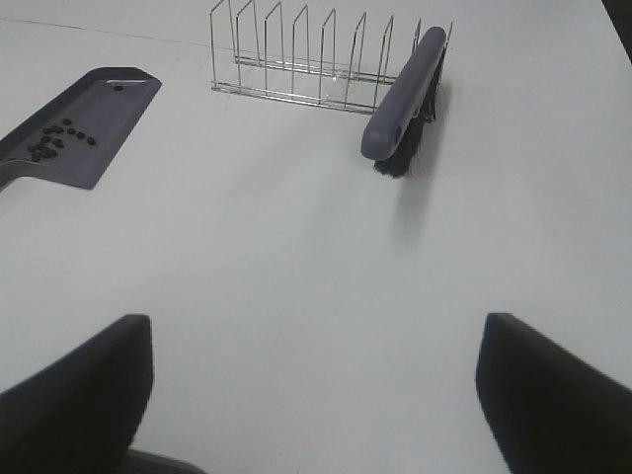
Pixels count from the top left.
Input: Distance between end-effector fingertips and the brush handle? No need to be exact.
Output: Distance is 0.32m.
